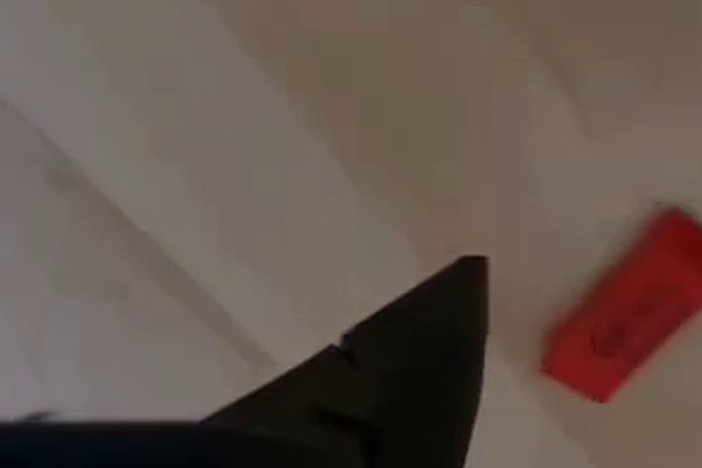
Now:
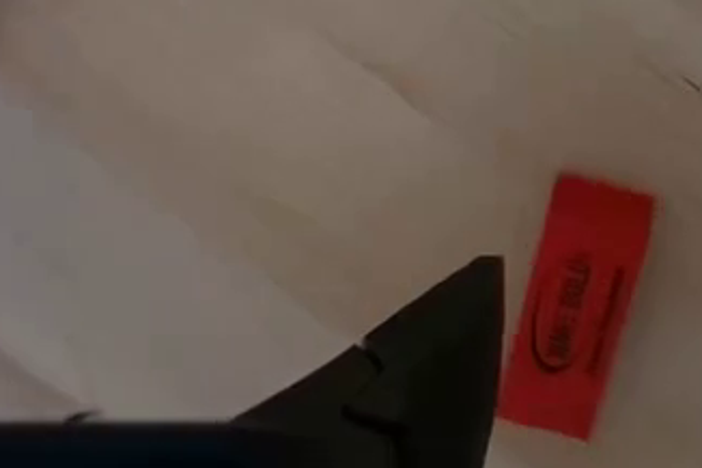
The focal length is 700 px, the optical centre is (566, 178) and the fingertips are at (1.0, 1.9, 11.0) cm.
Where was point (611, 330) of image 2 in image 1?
[663, 338]
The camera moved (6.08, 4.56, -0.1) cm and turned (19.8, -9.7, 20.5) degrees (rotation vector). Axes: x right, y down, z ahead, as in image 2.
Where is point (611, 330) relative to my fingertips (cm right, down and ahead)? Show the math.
Match in image 1: (663, 338)
Lens distortion: small
Corrected for the turn = (663, 338) rotated by (-19.8, 9.7, -20.5) degrees = (921, 557)
Parallax in x = 921 - 611 = 310 px
Pixels from centre = 921 - 566 = 355 px
Depth = (focal length * move right - pixels from centre * move ahead) / parallax = (700 * 6.08 - 355 * (-0.1)) / 310 = (4256 - (-35.5)) / 310 = 4291.5 / 310 = 13.8 cm
Right of the camera = (x - centre x) * depth / focal length = (611 - 566) * 13.8 / 700 = 0.9 cm
Down from the camera = (y - centre y) * depth / focal length = (330 - 178) * 13.8 / 700 = 3.0 cm
Offset = (right, down, depth) - fingertips = (0.9, 3.0, 13.8) - (1.0, 1.9, 11.0) = (-0.1, 1.1, 2.8) cm
Between the fingers? no
